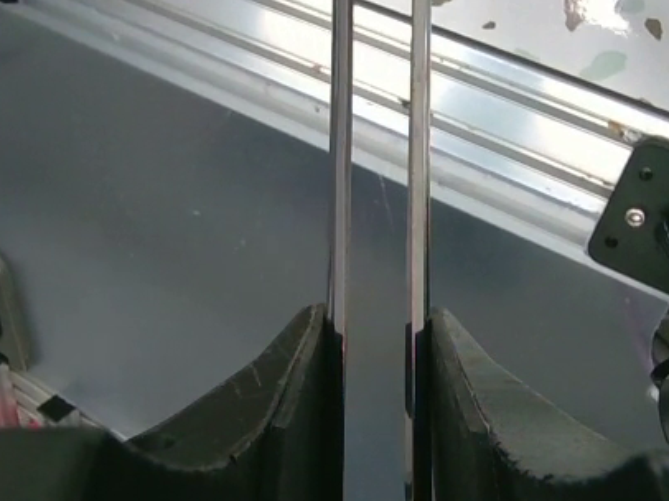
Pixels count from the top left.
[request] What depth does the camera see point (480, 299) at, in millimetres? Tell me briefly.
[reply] The distance from the camera to point (480, 299) is 383 mm.
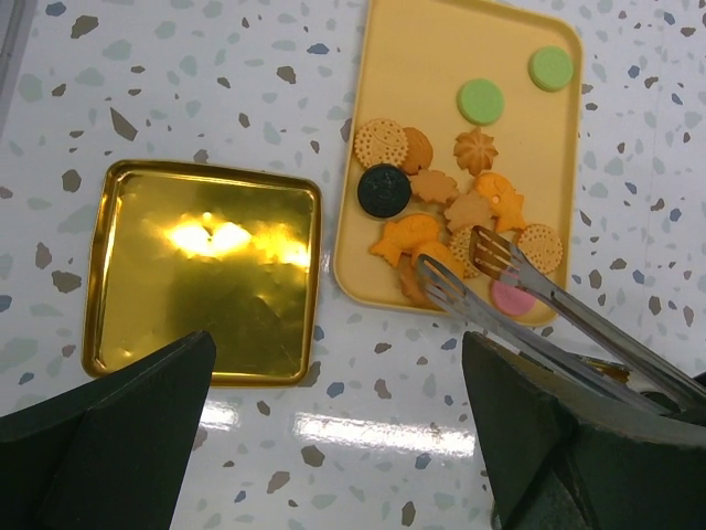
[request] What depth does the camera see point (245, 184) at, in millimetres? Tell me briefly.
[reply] The distance from the camera to point (245, 184) is 367 mm.
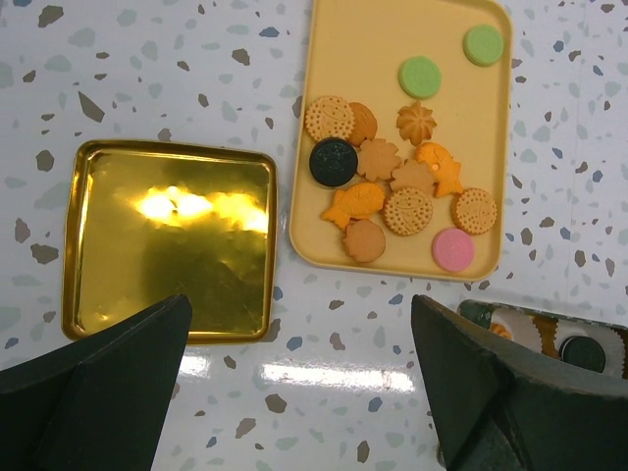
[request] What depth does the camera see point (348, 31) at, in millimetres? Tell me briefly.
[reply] The distance from the camera to point (348, 31) is 392 mm.
